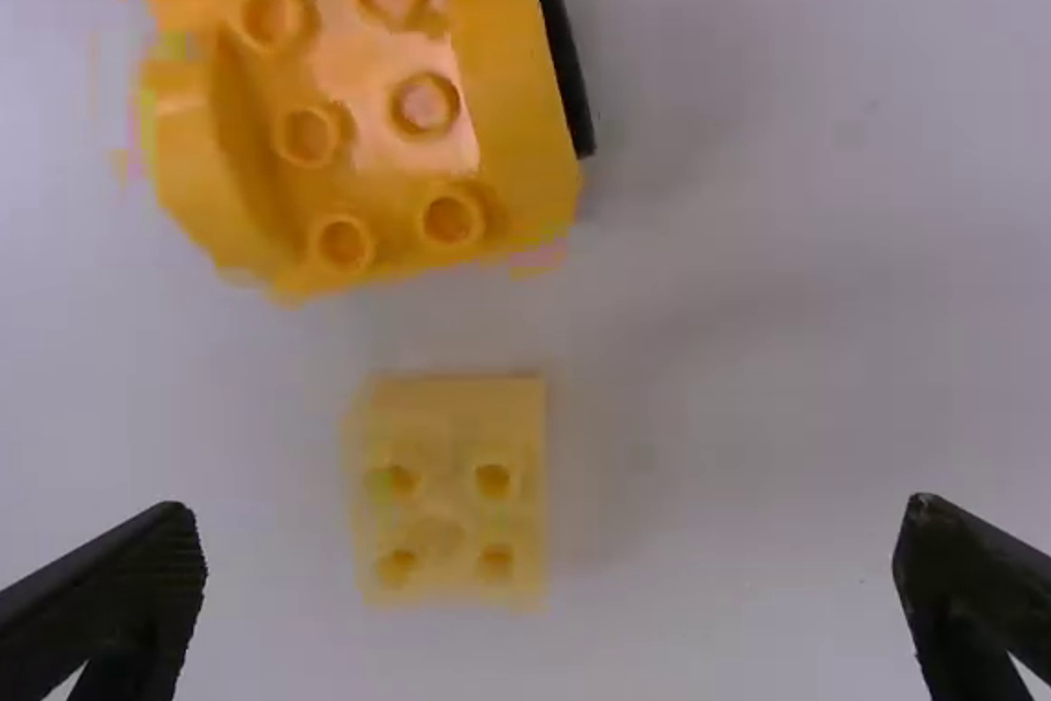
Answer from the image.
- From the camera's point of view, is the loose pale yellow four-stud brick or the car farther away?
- The loose pale yellow four-stud brick
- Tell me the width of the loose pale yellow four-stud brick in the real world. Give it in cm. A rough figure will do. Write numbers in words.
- Three centimetres
